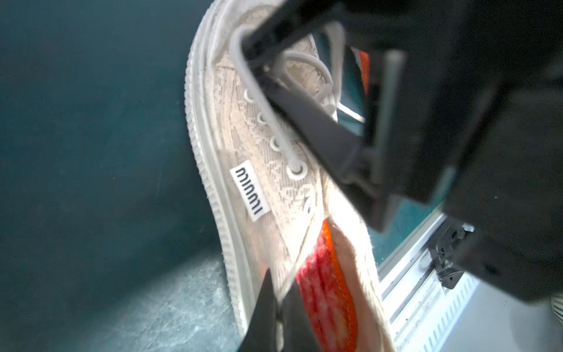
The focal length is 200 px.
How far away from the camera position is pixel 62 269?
0.109 meters

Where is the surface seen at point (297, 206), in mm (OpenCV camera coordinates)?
(8, 15, 91)

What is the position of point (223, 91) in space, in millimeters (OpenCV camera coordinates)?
(-32, -43, 112)

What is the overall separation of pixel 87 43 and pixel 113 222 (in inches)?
4.04

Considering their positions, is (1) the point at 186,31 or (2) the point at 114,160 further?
(1) the point at 186,31

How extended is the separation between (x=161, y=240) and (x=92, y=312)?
48 millimetres

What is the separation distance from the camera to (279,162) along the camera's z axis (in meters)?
0.099

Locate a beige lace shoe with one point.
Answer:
(244, 143)

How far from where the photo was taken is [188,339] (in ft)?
0.437

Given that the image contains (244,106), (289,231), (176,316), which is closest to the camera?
(289,231)

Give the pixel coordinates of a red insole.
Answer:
[323,290]

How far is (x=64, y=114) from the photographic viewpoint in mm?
112

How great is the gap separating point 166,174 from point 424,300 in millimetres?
310

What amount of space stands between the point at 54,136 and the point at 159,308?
11.3 centimetres

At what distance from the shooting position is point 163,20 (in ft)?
0.448

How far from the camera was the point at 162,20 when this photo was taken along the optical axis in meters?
0.136

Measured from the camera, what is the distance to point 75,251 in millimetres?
111

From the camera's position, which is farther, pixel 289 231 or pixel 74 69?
pixel 74 69

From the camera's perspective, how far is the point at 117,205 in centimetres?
12.1
